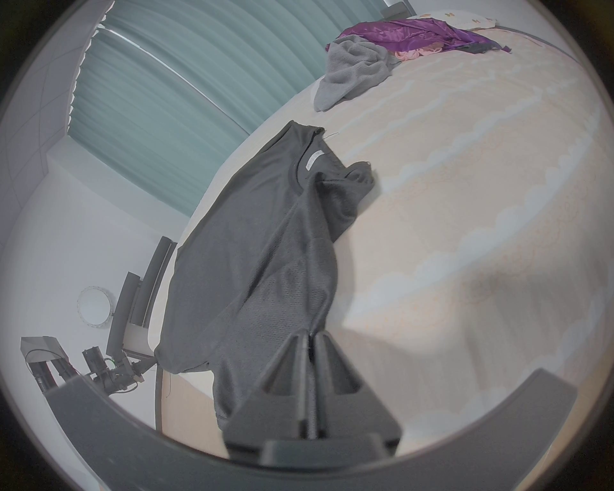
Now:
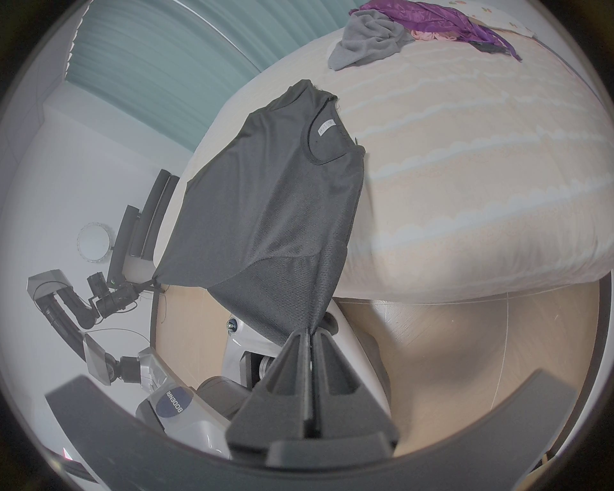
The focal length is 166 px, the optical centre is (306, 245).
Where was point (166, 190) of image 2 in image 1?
[167, 258]
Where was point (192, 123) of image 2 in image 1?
[189, 190]
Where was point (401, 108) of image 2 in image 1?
[438, 128]
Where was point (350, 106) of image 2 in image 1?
[357, 142]
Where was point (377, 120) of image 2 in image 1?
[412, 152]
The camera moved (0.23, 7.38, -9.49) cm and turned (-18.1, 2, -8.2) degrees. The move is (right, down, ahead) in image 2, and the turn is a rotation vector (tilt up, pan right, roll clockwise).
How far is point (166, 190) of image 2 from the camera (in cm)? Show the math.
Match in image 1: (167, 258)
Lens distortion: too large to triangulate
Depth by eye: about 174.3 cm
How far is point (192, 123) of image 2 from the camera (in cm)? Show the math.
Match in image 1: (189, 190)
Lens distortion: too large to triangulate
Depth by eye: about 153.6 cm
